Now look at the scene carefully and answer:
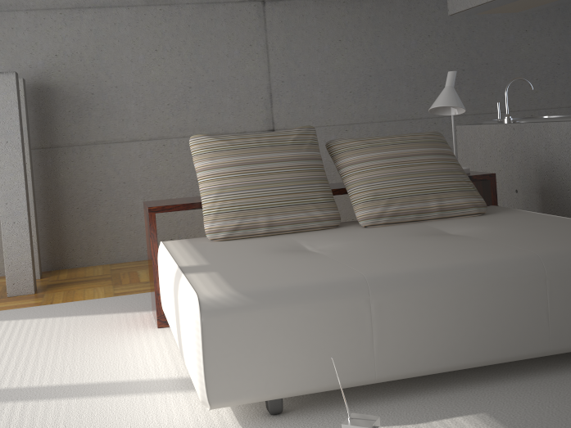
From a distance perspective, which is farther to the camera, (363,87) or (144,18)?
(363,87)

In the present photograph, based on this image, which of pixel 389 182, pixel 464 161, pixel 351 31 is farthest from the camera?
pixel 351 31

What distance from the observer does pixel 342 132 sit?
22.9ft

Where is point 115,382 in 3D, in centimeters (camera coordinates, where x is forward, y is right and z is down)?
(342, -79, 78)

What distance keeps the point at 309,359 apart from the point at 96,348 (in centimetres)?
161

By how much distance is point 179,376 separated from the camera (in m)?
3.44

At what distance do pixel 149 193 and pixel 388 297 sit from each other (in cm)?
404

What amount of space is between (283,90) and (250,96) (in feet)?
1.09

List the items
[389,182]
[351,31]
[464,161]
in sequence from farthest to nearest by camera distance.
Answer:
[351,31], [464,161], [389,182]

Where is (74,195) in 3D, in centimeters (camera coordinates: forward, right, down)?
(639, -188, -17)

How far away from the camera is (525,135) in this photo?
5.33 metres

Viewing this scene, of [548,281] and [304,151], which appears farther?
[304,151]

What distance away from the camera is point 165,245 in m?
4.02

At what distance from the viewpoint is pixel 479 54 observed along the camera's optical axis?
728cm

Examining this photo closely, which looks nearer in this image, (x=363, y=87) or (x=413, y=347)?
(x=413, y=347)

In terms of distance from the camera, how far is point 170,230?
21.8 feet

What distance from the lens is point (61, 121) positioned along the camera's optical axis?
248 inches

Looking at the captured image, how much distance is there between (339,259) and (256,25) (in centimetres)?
394

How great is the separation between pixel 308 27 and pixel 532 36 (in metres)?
2.39

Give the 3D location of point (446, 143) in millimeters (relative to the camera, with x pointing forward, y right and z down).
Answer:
(4592, 1010, -446)

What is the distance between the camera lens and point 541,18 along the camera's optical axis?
24.3ft

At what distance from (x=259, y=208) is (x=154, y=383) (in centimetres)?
114

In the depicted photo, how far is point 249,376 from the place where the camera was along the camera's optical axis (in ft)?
9.14
